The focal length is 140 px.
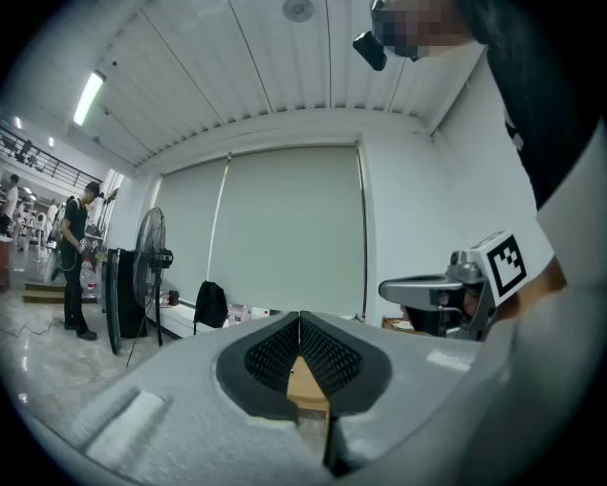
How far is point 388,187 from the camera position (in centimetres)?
125.8

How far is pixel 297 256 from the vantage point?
4.872ft

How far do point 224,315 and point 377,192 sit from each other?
1983 millimetres

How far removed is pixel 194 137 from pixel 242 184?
1.355 m

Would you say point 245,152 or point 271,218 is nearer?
point 271,218

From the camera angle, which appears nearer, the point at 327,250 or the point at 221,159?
the point at 327,250

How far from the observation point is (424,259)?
1.097 m

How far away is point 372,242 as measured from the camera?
1.295 meters

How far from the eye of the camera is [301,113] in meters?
1.467

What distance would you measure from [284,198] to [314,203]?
0.345m

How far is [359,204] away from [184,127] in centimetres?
279.1

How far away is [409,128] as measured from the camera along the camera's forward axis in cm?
130.5

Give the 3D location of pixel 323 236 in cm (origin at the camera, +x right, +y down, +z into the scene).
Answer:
(20.9, -6.5, 149.1)

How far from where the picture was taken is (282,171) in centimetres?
166.2

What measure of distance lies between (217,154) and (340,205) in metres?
1.968

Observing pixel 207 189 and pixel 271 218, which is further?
pixel 207 189

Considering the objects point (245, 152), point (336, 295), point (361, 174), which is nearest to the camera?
point (336, 295)

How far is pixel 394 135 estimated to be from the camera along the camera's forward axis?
1.349 meters

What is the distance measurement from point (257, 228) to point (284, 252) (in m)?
0.418

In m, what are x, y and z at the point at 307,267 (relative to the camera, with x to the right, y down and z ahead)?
(0.039, 0.250, 1.460)

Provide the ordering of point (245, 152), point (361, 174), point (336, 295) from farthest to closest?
point (245, 152)
point (361, 174)
point (336, 295)

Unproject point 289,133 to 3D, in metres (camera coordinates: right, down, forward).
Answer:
(-0.177, -1.378, 1.549)

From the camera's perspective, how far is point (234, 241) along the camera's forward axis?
5.202ft
